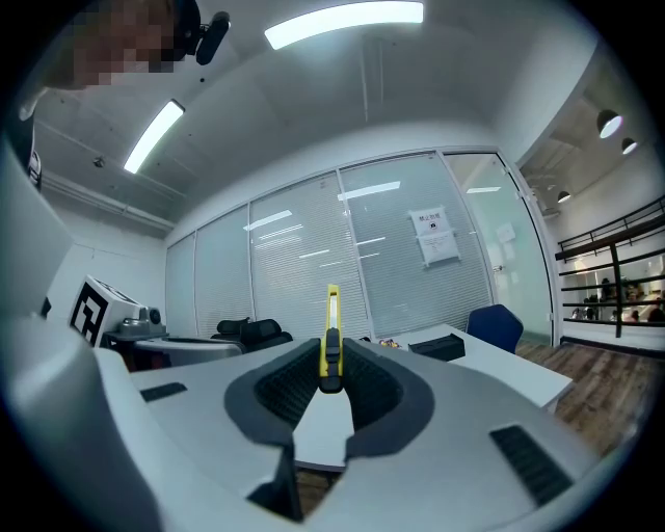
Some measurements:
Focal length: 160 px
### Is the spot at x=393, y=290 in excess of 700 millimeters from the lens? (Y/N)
Y

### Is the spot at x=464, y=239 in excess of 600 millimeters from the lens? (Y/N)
Y

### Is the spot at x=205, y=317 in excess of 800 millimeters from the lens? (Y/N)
Y

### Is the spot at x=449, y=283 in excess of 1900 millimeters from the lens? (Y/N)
N

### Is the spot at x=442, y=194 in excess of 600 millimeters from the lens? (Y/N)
Y

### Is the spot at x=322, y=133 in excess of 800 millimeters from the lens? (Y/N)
Y

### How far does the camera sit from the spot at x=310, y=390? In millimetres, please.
85 millimeters

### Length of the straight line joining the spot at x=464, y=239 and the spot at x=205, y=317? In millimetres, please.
2848 millimeters

